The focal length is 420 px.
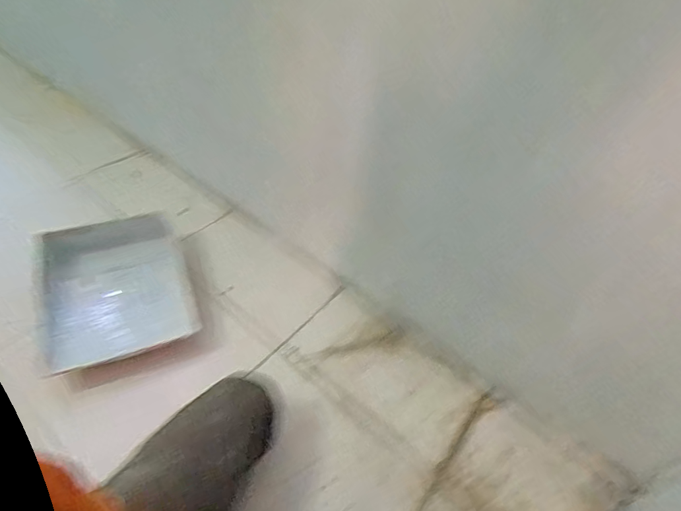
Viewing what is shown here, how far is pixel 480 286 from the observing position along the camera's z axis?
856mm

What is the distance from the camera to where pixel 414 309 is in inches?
36.93

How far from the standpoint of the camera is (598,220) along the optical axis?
2.177 ft

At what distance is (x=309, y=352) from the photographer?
3.017 feet

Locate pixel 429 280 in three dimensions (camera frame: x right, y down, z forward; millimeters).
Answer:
(196, 56, 922)

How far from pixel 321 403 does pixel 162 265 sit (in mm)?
520

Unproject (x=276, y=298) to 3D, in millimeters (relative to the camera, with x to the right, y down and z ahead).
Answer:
(-150, 101, 995)

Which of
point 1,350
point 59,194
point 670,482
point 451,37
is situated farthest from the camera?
point 59,194

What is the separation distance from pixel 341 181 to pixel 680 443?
764 mm

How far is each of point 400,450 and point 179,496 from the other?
400 millimetres

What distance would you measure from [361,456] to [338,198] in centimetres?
52.9

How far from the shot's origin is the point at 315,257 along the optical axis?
1010 millimetres

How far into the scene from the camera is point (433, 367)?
2.970ft

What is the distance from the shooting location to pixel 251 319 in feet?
3.15

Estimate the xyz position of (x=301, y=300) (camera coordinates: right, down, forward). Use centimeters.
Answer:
(-9.3, 10.7, 99.8)

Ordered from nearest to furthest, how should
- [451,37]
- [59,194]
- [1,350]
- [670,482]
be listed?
1. [451,37]
2. [670,482]
3. [1,350]
4. [59,194]

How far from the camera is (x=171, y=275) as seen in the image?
1028 millimetres

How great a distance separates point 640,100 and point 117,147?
1329 mm

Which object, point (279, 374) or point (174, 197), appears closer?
point (279, 374)

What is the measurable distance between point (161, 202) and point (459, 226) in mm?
815

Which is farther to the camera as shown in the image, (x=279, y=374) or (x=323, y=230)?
(x=323, y=230)

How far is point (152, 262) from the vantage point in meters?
1.04
